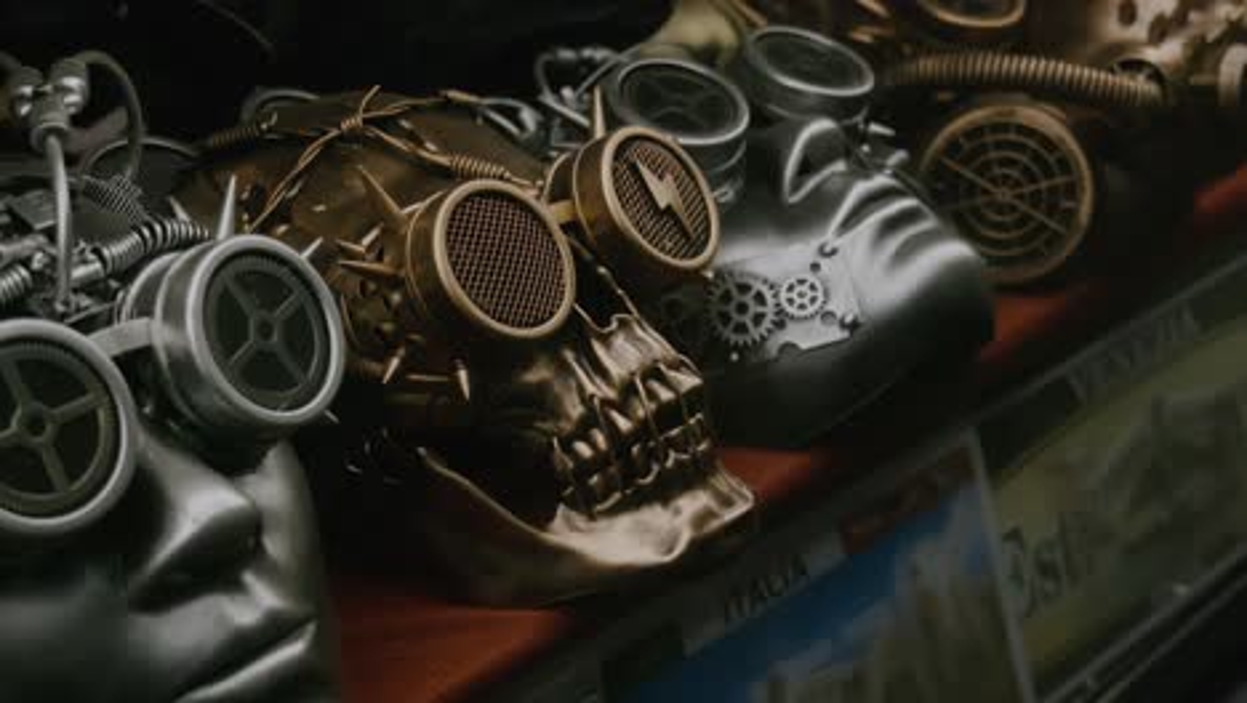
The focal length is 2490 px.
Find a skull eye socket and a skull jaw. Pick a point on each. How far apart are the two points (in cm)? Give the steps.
Skull eye socket: pixel (643, 209), depth: about 90.3 cm
Skull jaw: pixel (571, 539), depth: about 88.2 cm
Difference in the image plane: about 12.1 cm
Depth difference = 90.3 - 88.2 = 2.1 cm
Straight-line distance = sqrt(difference in the image plane^2 + depth difference^2) = sqrt(12.1^2 + 2.1^2) = 12.3 cm
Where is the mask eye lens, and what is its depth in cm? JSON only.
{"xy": [243, 336], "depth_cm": 77.8}
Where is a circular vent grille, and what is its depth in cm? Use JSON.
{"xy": [1013, 187], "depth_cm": 112.9}
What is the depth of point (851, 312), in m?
0.996
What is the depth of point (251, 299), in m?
0.782
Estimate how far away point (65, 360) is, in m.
0.735
